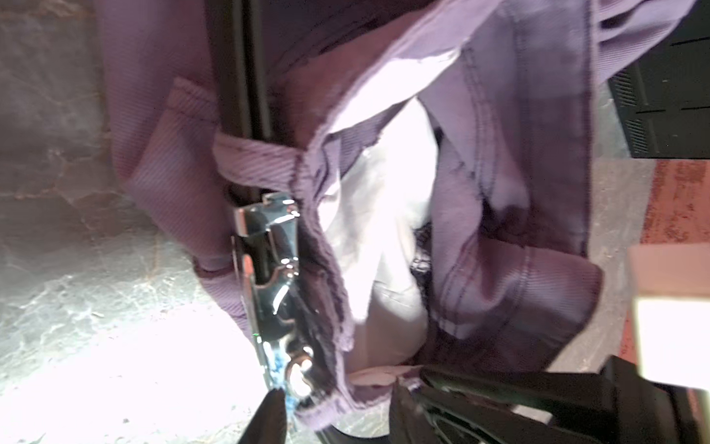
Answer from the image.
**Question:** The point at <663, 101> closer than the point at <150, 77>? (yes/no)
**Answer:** No

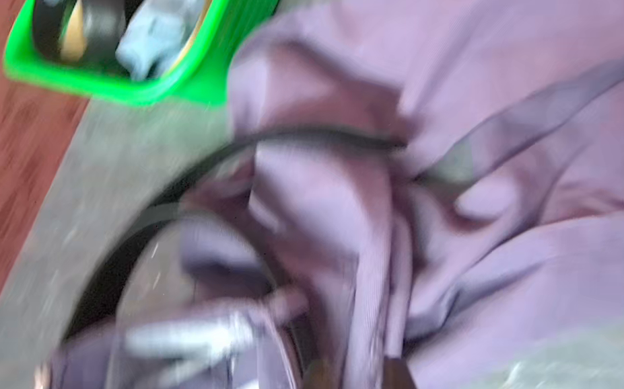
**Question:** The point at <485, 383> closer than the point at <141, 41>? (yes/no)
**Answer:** Yes

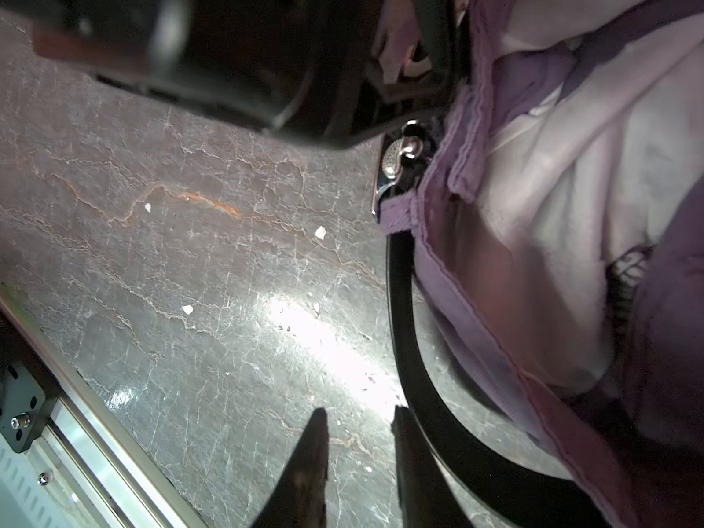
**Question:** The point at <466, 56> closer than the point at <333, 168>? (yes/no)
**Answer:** Yes

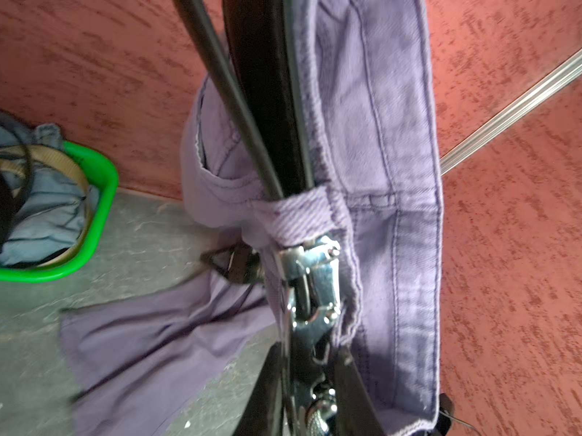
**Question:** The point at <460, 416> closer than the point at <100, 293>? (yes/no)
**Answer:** No

